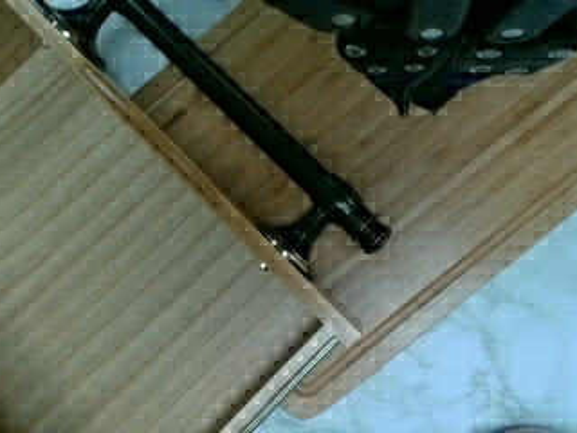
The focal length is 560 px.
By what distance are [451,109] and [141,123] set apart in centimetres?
23.3

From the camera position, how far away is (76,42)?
1.280ft

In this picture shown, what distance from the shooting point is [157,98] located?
0.465 m

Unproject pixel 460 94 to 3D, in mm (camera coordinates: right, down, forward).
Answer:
(134, -95, 429)

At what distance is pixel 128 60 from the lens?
0.473m

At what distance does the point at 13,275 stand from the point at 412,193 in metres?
0.331

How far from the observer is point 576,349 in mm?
412

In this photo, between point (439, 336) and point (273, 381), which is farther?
point (439, 336)

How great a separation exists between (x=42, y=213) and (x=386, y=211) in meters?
0.283

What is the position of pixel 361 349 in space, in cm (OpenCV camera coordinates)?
(5.6, 10.1, 42.4)

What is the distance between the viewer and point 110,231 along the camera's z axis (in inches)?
18.07

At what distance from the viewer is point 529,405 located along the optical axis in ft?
1.355

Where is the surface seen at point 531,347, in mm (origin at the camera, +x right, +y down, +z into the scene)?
(183, 99, 417)

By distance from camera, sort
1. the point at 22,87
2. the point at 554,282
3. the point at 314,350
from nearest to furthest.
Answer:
1. the point at 314,350
2. the point at 554,282
3. the point at 22,87

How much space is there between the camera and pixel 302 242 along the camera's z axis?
1.177ft

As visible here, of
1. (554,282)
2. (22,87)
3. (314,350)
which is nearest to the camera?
(314,350)

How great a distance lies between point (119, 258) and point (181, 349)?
3.48 inches

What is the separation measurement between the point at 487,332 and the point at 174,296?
24.6 centimetres

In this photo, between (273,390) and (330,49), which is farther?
(330,49)

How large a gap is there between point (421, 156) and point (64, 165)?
0.293 meters

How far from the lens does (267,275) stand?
43.7 cm

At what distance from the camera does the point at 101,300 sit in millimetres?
454

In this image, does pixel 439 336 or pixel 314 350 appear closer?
pixel 314 350
